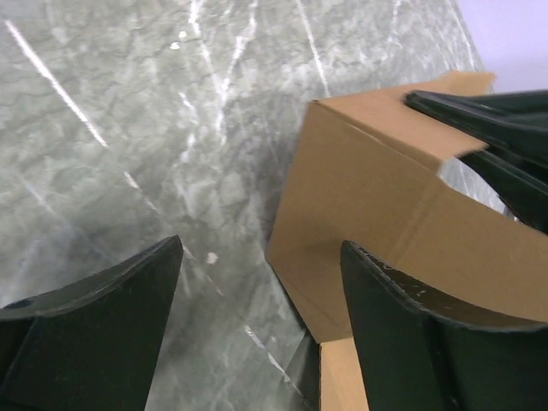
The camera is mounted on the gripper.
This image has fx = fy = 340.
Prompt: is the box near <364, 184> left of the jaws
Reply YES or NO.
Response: NO

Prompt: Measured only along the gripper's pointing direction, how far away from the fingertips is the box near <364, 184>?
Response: approximately 0.011 meters

